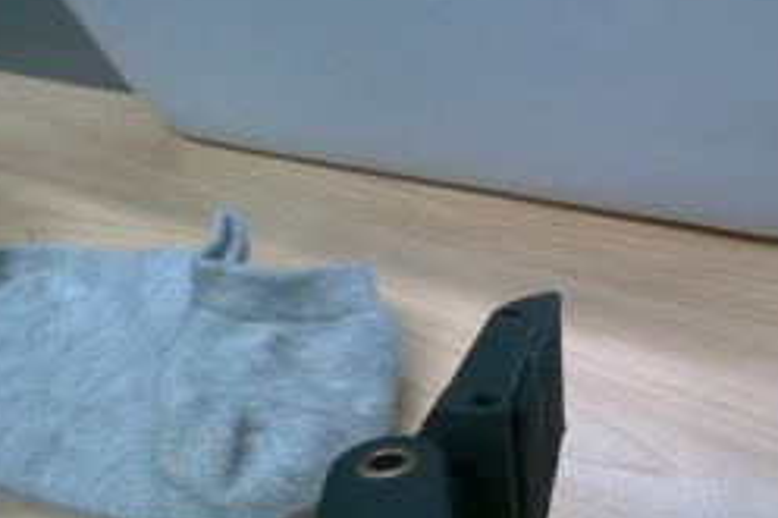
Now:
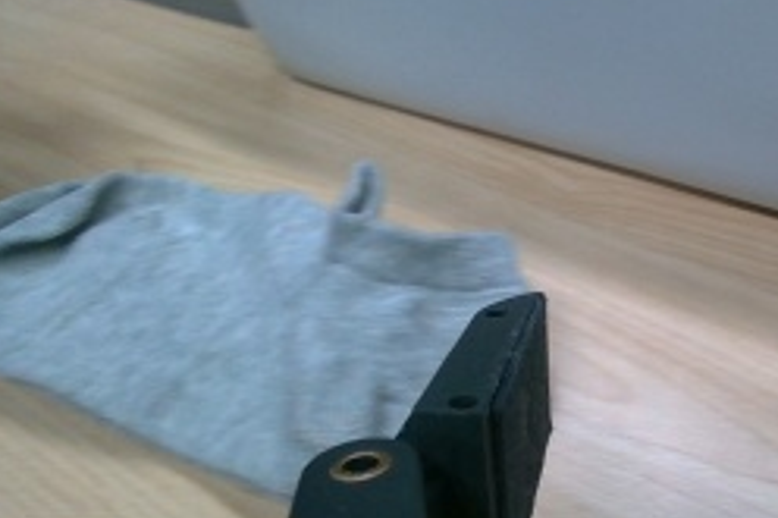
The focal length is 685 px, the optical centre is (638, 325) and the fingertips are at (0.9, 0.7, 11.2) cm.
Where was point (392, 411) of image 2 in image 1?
[256, 439]
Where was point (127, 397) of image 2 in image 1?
[3, 457]
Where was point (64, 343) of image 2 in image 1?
out of view
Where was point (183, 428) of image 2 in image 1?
[61, 480]
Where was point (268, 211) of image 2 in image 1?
[146, 267]
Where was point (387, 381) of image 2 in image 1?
[250, 412]
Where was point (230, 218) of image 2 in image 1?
[112, 277]
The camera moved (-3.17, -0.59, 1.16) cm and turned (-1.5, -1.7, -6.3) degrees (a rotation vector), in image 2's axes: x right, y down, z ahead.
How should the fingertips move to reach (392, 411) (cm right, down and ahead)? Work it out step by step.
Same point in image 1: (256, 439)
Lens distortion: small
With the camera's turn undone = (256, 439) rotated by (1.5, 1.7, 6.3) degrees = (274, 378)
Parallax in x = 274 - 392 = -118 px
Pixels from centre = 274 - 638 = -364 px
Depth = (focal length · move right - pixels from centre · move ahead) / parallax = (685 · (-3.17) - (-364) · 1.16) / (-118) = (-2171.45 - (-422.24)) / (-118) = -1749.21 / (-118) = 14.8 cm
Right of the camera = (x - centre x) · depth / focal length = (392 - 638) · 14.8 / 685 = -5.3 cm
Down from the camera = (y - centre y) · depth / focal length = (411 - 325) · 14.8 / 685 = 1.9 cm
Offset = (right, down, depth) - fingertips = (-5.3, 1.9, 14.8) - (0.9, 0.7, 11.2) = (-6.2, 1.2, 3.6) cm
Would closing now pinch that exact spot? no
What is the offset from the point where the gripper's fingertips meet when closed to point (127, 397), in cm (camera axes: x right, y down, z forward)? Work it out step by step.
Same point in image 1: (3, 457)
Lens distortion: small
With the camera's turn undone = (3, 457) rotated by (1.5, 1.7, 6.3) degrees = (33, 368)
Parallax in x = 33 - 127 = -94 px
Pixels from centre = 33 - 638 = -605 px
Depth = (focal length · move right - pixels from centre · move ahead) / parallax = (685 · (-3.17) - (-605) · 1.16) / (-94) = (-2171.45 - (-701.8)) / (-94) = -1469.65 / (-94) = 15.6 cm
Right of the camera ≈ -11.8 cm
Down from the camera ≈ 1.6 cm
Offset = (right, down, depth) - fingertips = (-11.8, 1.6, 15.6) - (0.9, 0.7, 11.2) = (-12.7, 0.9, 4.4) cm
Would closing now pinch that exact spot? no
